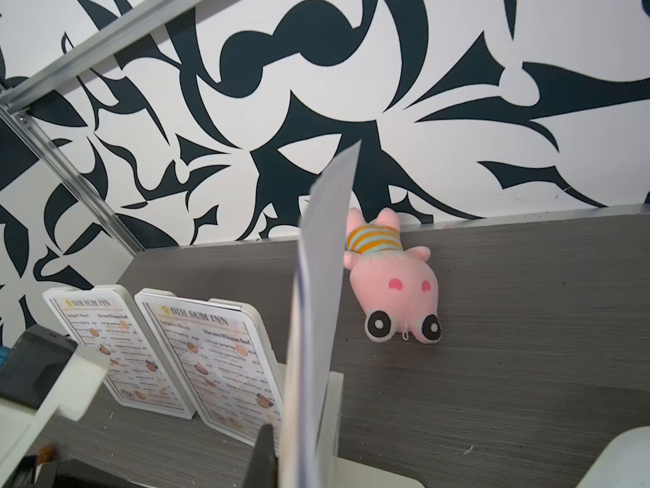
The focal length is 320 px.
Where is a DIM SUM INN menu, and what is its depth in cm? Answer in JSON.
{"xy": [100, 318], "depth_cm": 40.9}
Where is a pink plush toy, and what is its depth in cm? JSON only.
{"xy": [392, 277], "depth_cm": 38.8}
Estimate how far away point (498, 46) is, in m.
0.38
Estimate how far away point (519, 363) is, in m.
0.35
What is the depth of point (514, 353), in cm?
35.9
